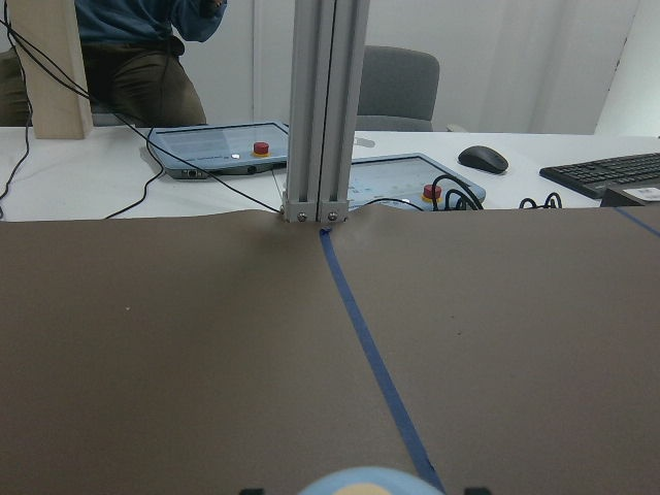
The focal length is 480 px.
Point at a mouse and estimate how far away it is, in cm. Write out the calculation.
Location: (485, 159)
Edges: (461, 152), (507, 164)
Size in pixels = sqrt((507 - 461)^2 + (164 - 152)^2) = 48 px
Real size: about 9.7 cm
Depth = focal length * real size / size in pixels = 480 * 9.7 / 48 = 97.0 cm
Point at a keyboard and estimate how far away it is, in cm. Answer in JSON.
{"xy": [590, 179], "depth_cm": 95.7}
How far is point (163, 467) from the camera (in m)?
0.246
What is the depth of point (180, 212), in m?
0.727
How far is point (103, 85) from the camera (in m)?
1.250
